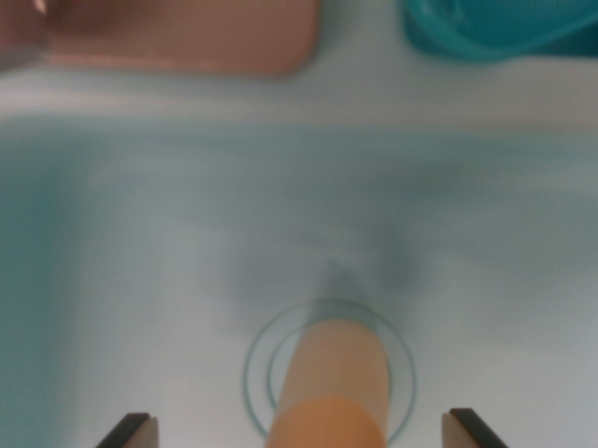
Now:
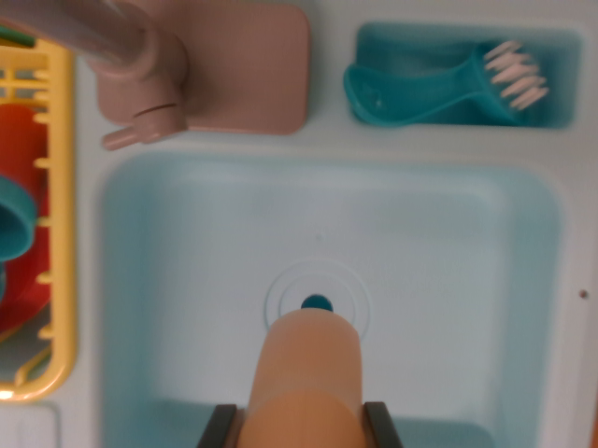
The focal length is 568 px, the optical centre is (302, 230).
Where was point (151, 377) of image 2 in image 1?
out of view
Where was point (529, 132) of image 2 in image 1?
out of view
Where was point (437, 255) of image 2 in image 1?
[524, 288]
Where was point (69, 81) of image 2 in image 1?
out of view
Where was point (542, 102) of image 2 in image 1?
out of view
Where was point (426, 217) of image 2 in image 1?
[507, 227]
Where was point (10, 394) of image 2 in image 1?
out of view
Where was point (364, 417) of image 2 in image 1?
on the gripper
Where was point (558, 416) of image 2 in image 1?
out of view
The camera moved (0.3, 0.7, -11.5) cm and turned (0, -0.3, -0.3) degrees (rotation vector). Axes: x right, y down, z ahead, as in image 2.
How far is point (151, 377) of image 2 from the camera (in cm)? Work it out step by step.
Match in image 1: out of view, so can't triangulate
Depth ≈ 31.5 cm
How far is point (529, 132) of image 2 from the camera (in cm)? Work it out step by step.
Match in image 1: out of view, so can't triangulate
Depth ≈ 24.2 cm
